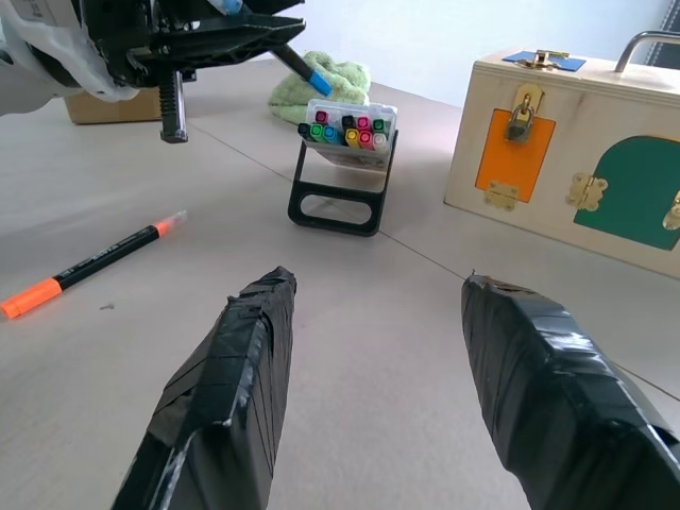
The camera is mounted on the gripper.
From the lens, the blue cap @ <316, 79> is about 302 millimetres away.
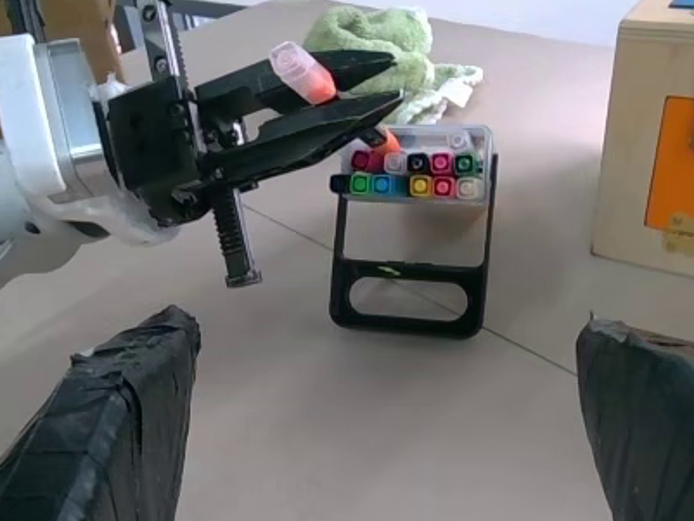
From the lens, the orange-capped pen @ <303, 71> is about 267 millimetres away.
